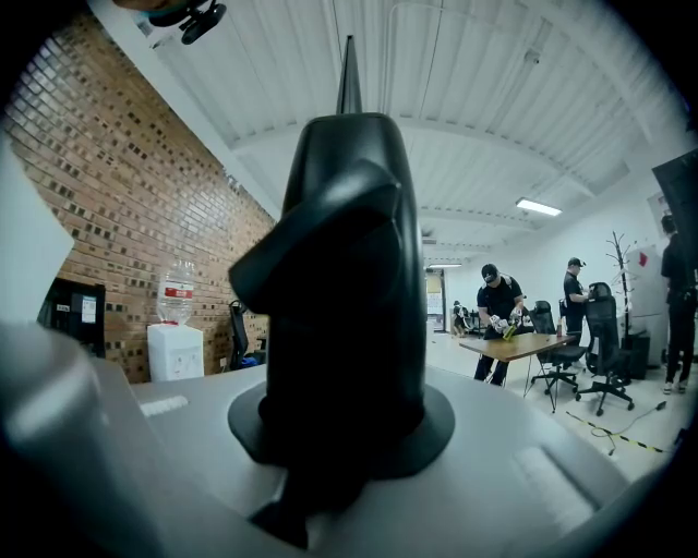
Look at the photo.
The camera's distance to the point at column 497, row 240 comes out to 3.5 metres.
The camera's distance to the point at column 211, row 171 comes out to 1.1 metres.
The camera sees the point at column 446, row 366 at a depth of 2.1 metres.
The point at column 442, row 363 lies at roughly 2.3 metres from the camera.
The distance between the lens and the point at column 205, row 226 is 1.2 metres.
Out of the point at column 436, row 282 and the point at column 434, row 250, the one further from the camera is the point at column 436, row 282.
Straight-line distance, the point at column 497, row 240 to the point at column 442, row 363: 3.6 metres.
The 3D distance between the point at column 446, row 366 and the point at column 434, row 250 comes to 3.3 metres.
